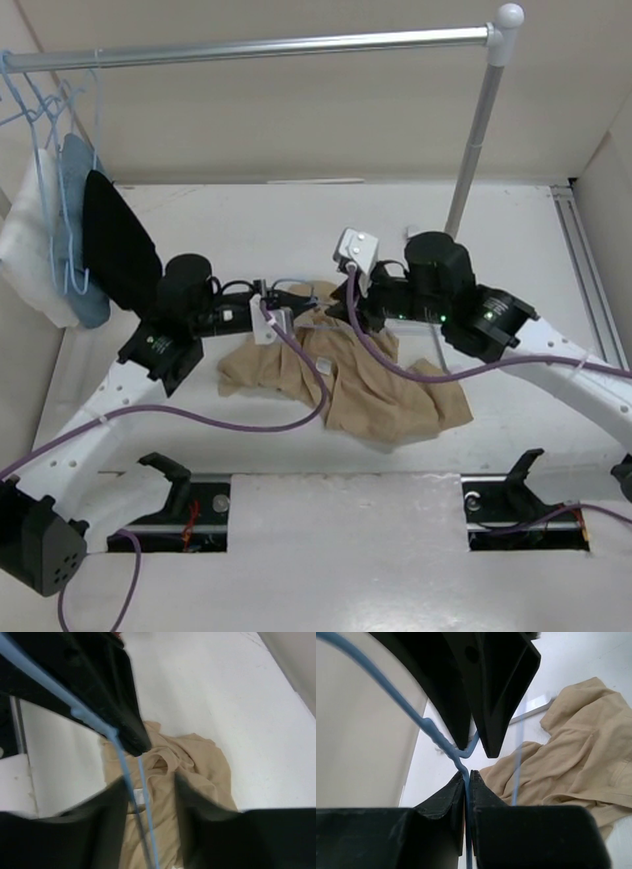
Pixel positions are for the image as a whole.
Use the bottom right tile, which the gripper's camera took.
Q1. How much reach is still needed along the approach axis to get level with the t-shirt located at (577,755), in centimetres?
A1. Around 13.4 cm forward.

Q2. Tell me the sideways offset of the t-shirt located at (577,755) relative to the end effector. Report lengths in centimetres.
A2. Around 19.3 cm to the right.

